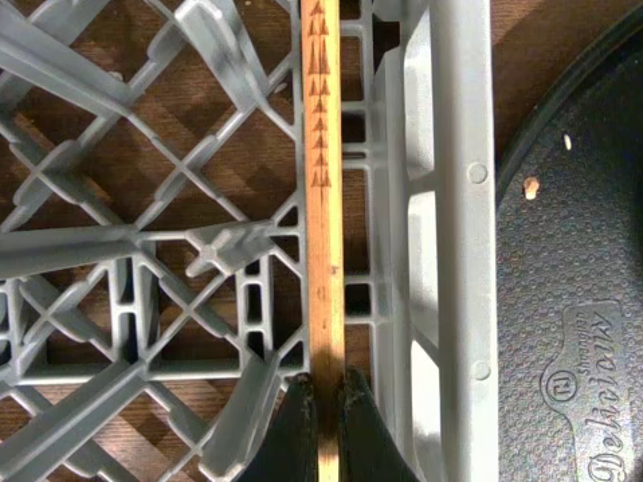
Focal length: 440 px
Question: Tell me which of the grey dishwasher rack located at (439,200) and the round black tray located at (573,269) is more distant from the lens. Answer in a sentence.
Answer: Comparing the grey dishwasher rack located at (439,200) with the round black tray located at (573,269), the object at greater depth is the round black tray.

